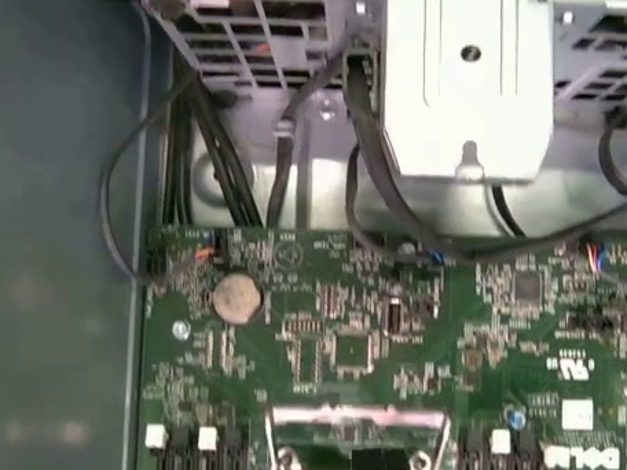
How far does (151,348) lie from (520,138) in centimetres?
16.9

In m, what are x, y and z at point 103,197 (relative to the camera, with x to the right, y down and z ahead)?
(-0.073, -0.013, 0.196)

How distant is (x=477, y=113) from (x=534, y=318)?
0.368ft

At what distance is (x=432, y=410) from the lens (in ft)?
0.74

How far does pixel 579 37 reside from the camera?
176 millimetres

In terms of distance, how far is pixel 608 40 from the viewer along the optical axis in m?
0.18

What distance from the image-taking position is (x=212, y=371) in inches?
9.12

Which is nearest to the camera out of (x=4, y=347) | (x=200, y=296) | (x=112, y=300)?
(x=4, y=347)

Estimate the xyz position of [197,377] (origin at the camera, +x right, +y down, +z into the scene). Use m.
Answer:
(-0.049, 0.060, 0.232)

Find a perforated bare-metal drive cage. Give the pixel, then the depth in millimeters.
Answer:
[464,61], 153 millimeters

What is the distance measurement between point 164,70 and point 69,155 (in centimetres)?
8.0

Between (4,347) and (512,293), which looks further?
(512,293)

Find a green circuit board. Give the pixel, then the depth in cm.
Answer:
(352, 308), 23.0 cm

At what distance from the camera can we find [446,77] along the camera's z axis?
15.3 centimetres

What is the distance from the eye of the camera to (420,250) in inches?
9.04

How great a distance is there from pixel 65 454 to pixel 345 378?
106mm

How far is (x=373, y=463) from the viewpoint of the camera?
0.14 m

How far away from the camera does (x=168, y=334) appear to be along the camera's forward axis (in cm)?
23.4

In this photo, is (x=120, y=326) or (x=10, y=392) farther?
(x=120, y=326)
